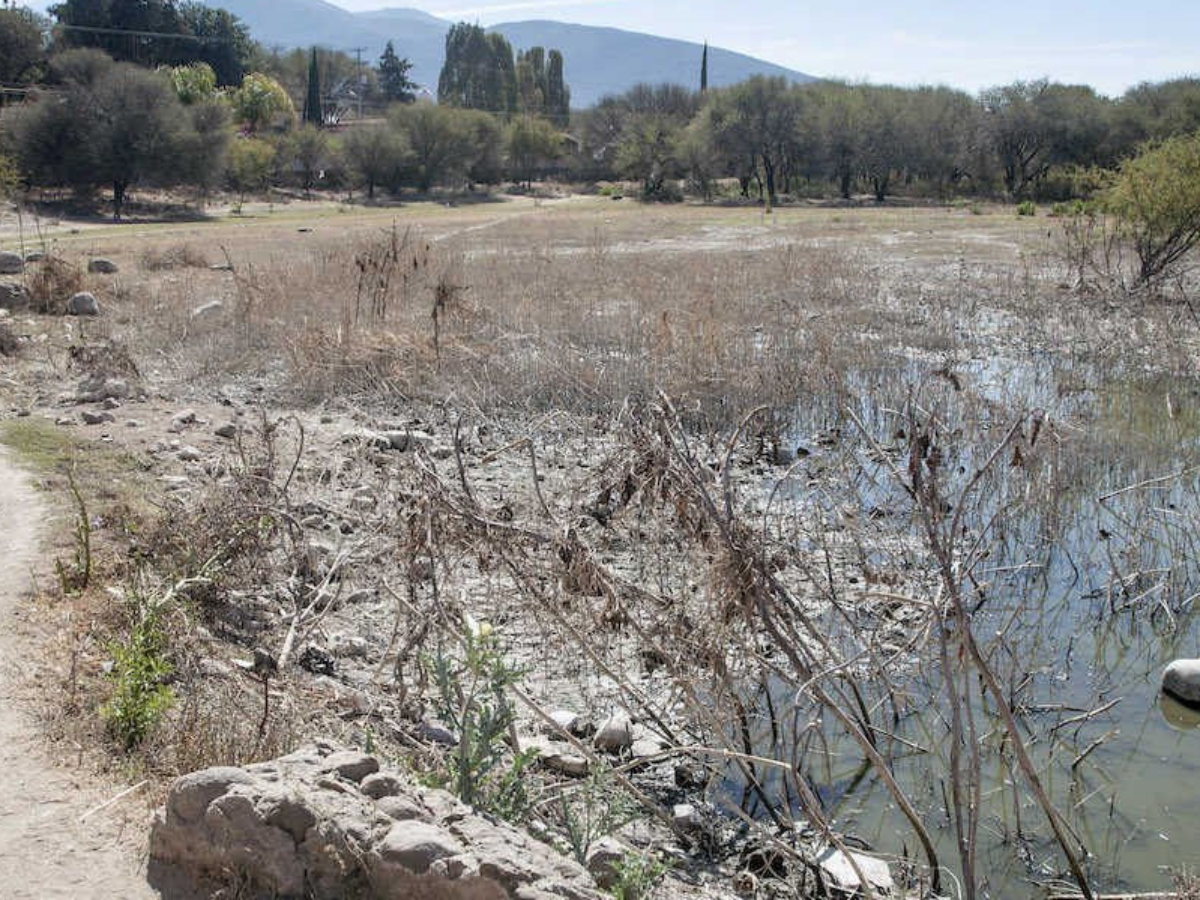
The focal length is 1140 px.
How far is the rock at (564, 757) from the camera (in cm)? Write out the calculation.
Endpoints: (531, 744), (588, 759)
True span ≈ 30.7 cm
Span in pixels = sqrt((588 - 531)^2 + (759 - 744)^2) = 59 px
Depth = focal length * true span / span in pixels = 1140 * 30.7 / 59 = 593.2 cm
